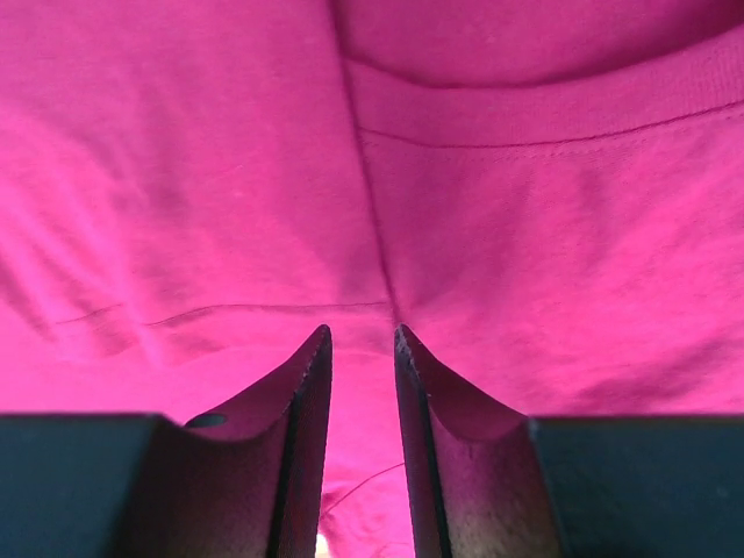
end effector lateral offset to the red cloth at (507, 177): right 1.5 in
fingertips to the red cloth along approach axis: 0.7 in
